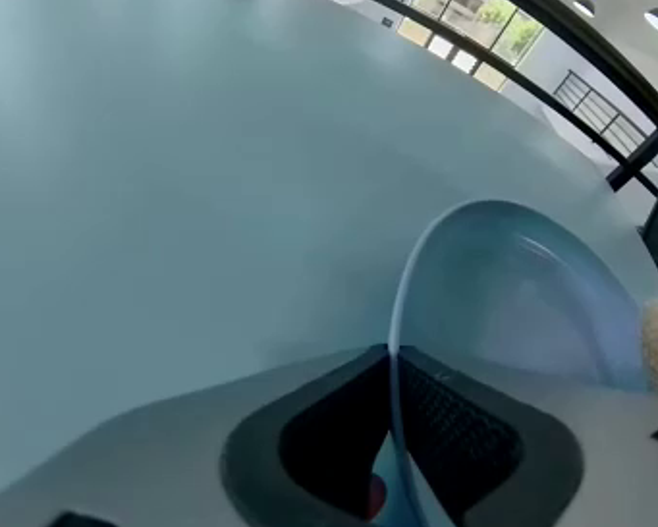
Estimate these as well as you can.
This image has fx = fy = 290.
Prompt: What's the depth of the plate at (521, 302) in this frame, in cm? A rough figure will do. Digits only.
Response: 17

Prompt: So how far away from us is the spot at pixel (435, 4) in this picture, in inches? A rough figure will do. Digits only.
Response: 158

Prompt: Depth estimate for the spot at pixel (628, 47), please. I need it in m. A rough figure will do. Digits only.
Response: 2.53

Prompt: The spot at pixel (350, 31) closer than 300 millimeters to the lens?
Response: No.

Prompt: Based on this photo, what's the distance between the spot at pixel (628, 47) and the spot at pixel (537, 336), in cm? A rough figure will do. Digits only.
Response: 696

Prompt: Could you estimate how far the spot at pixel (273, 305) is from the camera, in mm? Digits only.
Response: 129

